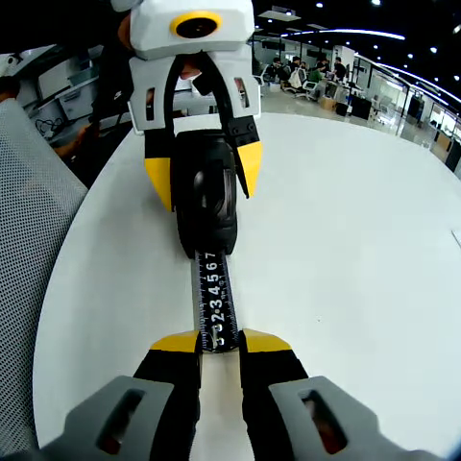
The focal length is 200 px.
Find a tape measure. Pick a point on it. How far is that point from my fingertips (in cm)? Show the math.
Where the fingertips would meet: pixel (221, 329), depth ≈ 12.5 cm
Tape measure: pixel (217, 311), depth ≈ 12.2 cm
Ahead = object depth − fingertip depth = 12.2 − 12.5 = -0.3 cm
Right of the fingertips ≈ -0.3 cm
Down from the fingertips ≈ -1.4 cm
Total distance = √(ahead² + right² + down²) = √((-0.3)² + (-0.3)² + (-1.4)²) = 1.5 cm
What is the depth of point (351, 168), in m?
0.265
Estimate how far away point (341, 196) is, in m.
0.218
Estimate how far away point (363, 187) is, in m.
0.232
